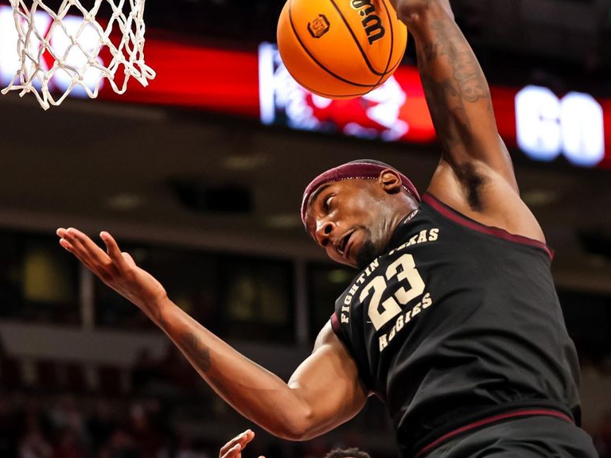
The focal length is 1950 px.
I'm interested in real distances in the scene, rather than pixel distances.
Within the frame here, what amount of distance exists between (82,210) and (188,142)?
12.9ft

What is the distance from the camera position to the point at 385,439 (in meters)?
22.3

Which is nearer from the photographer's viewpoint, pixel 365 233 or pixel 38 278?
pixel 365 233

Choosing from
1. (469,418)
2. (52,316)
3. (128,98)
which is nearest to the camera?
(469,418)

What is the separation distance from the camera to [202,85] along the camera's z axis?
16.4 metres

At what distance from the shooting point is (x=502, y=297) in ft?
14.3

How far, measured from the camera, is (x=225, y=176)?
21517 millimetres

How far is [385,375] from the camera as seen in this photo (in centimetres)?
467

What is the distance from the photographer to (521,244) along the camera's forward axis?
4.52 metres

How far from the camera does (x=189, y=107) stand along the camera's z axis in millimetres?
16227

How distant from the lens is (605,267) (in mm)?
27121

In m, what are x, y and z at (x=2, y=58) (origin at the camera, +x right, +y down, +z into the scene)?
(-2.28, -1.29, 14.71)

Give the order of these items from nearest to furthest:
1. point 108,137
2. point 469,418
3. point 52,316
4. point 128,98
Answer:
point 469,418
point 128,98
point 108,137
point 52,316

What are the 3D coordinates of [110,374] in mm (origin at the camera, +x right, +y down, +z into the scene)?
(-2048, 1537, 20544)

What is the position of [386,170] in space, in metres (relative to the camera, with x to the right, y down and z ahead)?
(0.21, -0.16, 5.18)

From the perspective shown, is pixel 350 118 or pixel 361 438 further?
pixel 361 438

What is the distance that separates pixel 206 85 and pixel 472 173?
11.9 metres

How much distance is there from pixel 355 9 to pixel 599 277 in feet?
74.3

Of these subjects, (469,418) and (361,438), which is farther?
(361,438)

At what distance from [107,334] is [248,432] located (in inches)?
688

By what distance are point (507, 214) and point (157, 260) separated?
19.6 metres

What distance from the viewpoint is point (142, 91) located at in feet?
52.0

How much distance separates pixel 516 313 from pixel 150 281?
0.83 metres
